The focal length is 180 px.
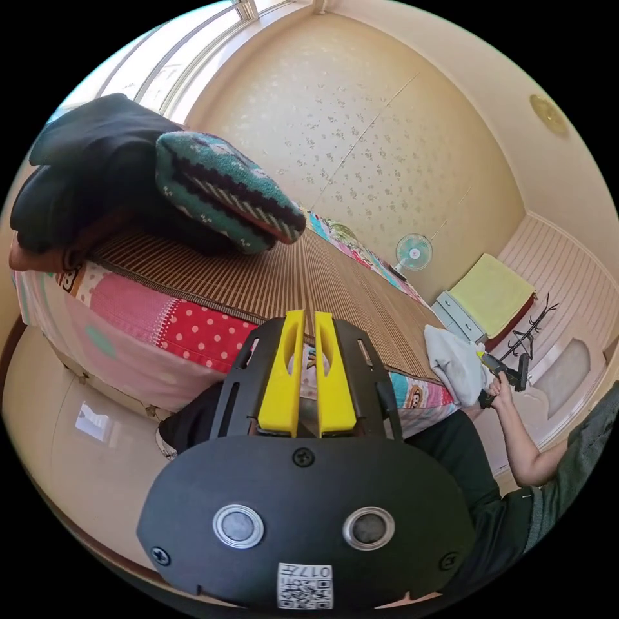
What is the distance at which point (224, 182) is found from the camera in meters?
0.214

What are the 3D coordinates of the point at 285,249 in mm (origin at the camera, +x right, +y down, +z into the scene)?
(-81, -207, 552)

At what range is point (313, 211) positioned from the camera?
167.5 centimetres

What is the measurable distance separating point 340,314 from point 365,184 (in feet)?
5.786

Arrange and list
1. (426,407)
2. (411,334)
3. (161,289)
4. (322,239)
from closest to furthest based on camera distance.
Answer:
1. (161,289)
2. (426,407)
3. (411,334)
4. (322,239)

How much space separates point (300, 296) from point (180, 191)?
30.5 centimetres

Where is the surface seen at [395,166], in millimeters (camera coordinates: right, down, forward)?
(866, -1519, 1369)

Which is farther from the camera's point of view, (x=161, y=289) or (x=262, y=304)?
(x=262, y=304)

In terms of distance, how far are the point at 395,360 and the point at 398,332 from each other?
196 millimetres

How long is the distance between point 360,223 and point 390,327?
1602 millimetres

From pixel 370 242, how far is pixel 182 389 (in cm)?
212.5

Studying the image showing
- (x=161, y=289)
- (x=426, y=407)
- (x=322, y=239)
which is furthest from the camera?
(x=322, y=239)

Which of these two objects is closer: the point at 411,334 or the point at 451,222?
the point at 411,334

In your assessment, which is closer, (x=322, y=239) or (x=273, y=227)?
(x=273, y=227)

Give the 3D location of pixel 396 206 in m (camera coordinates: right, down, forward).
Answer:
(0.940, -1.194, 1.653)

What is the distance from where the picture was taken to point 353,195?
1.580 m

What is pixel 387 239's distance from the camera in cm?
190.5

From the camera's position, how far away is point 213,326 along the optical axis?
8.48 inches

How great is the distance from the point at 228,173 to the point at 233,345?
25.2 cm

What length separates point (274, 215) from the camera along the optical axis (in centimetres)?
26.3

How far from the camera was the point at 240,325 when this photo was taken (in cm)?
23.8

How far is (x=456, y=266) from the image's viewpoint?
2171 mm

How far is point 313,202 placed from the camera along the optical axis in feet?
5.291
